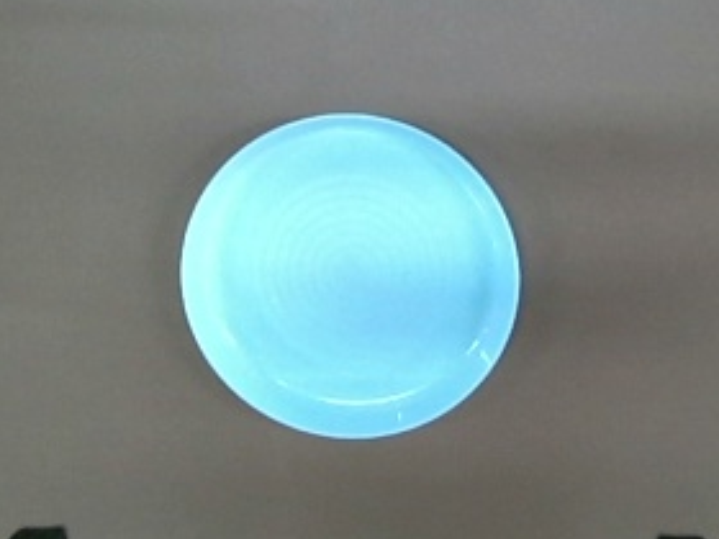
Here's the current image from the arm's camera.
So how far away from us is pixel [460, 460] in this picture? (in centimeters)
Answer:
59cm
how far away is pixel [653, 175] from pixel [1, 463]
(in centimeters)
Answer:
42cm
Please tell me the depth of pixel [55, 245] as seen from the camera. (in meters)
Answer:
0.58m
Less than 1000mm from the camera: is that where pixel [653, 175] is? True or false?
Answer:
True
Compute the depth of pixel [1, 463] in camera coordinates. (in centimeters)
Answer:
62cm
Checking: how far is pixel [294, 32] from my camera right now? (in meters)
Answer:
0.53m
